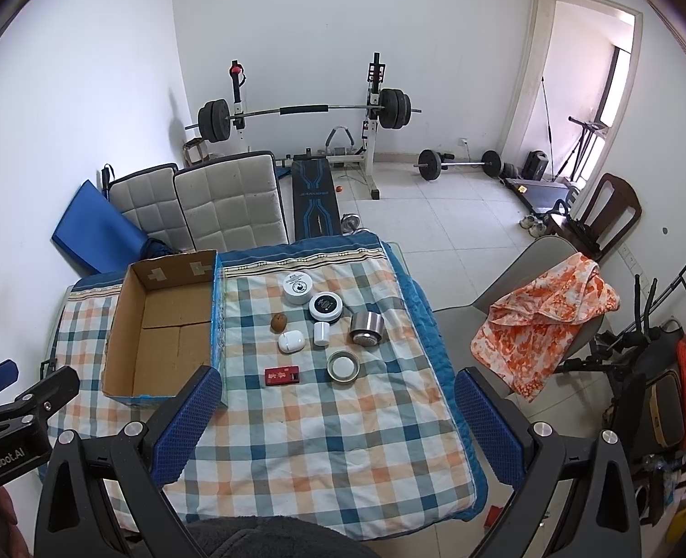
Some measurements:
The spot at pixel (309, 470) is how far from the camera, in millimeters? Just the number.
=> 417
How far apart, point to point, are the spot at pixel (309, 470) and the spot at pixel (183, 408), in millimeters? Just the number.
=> 451
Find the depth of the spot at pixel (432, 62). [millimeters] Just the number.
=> 1734
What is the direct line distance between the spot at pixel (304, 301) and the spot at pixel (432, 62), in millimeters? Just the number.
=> 2318
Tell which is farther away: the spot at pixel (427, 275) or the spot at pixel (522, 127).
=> spot at pixel (522, 127)
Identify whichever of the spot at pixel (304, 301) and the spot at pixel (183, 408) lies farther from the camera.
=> spot at pixel (304, 301)
